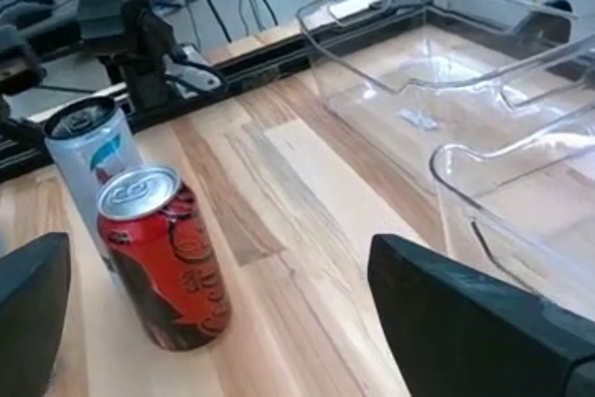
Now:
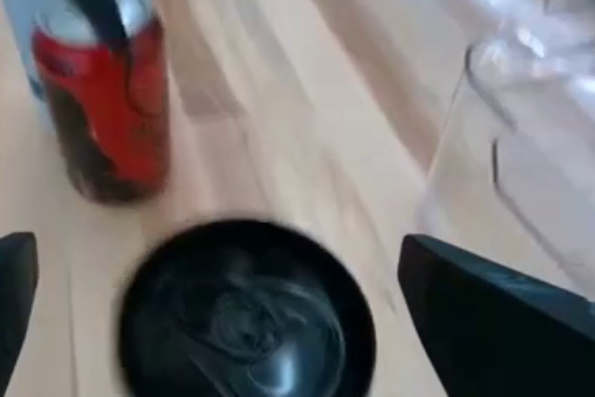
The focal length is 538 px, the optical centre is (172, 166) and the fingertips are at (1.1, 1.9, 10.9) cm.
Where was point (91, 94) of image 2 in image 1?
[146, 255]
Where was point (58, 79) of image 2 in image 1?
[119, 248]
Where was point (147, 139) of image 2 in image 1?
[199, 283]
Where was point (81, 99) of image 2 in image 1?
[140, 260]
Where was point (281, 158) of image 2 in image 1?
[325, 283]
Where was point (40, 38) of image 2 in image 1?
[101, 220]
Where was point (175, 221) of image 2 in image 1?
[242, 352]
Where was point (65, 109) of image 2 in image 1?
[131, 273]
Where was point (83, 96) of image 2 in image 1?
[140, 257]
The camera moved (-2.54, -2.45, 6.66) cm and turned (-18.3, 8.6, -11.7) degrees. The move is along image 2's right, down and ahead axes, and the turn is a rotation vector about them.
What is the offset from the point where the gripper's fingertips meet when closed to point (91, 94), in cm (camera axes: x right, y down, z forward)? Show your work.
In image 1: (146, 255)
Lens distortion: small
With the camera's turn undone = (146, 255) rotated by (18.3, -8.6, 11.7) degrees = (64, 67)
Parallax in x = 64 - 91 = -27 px
Pixels from centre = 64 - 172 = -108 px
Depth = (focal length * move right - pixels from centre * move ahead) / parallax = (538 * (-2.54) - (-108) * 6.66) / (-27) = (-1366.52 - (-719.28)) / (-27) = -647.24 / (-27) = 24.0 cm
Right of the camera = (x - centre x) * depth / focal length = (91 - 172) * 24.0 / 538 = -3.6 cm
Down from the camera = (y - centre y) * depth / focal length = (94 - 166) * 24.0 / 538 = -3.2 cm
Offset = (right, down, depth) - fingertips = (-3.6, -3.2, 24.0) - (1.1, 1.9, 10.9) = (-4.7, -5.1, 13.1) cm
Between the fingers? no
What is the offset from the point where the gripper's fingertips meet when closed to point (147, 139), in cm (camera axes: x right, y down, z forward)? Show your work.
In image 1: (199, 283)
Lens distortion: small
With the camera's turn undone = (199, 283) rotated by (18.3, -8.6, 11.7) degrees = (112, 105)
Parallax in x = 112 - 147 = -35 px
Pixels from centre = 112 - 172 = -60 px
Depth = (focal length * move right - pixels from centre * move ahead) / parallax = (538 * (-2.54) - (-60) * 6.66) / (-35) = (-1366.52 - (-399.6)) / (-35) = -966.92 / (-35) = 27.6 cm
Right of the camera = (x - centre x) * depth / focal length = (147 - 172) * 27.6 / 538 = -1.3 cm
Down from the camera = (y - centre y) * depth / focal length = (139 - 166) * 27.6 / 538 = -1.4 cm
Offset = (right, down, depth) - fingertips = (-1.3, -1.4, 27.6) - (1.1, 1.9, 10.9) = (-2.4, -3.3, 16.7) cm
Between the fingers? no
